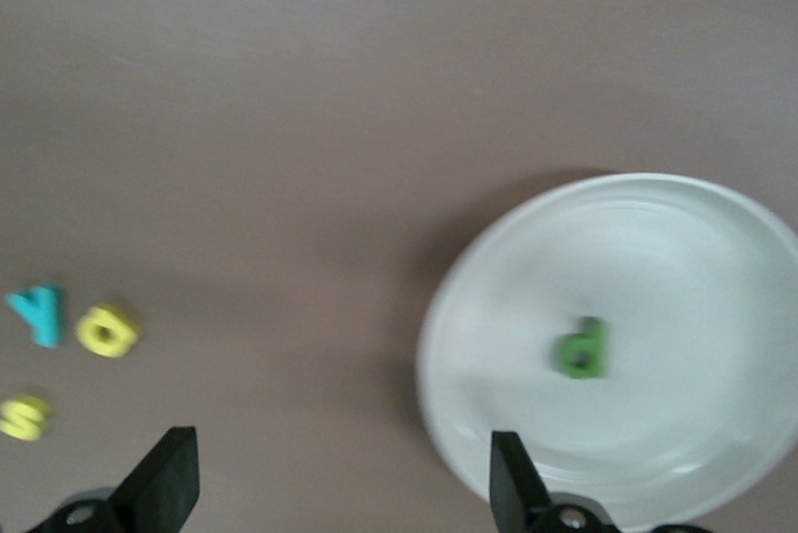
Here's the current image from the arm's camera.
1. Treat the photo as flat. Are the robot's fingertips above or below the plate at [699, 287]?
The robot's fingertips appear below the plate at [699, 287] in the photo.
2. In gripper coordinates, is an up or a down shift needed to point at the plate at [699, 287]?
You'd move up.
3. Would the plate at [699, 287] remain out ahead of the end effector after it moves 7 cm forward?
Yes
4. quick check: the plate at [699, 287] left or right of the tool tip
Right, that's it.
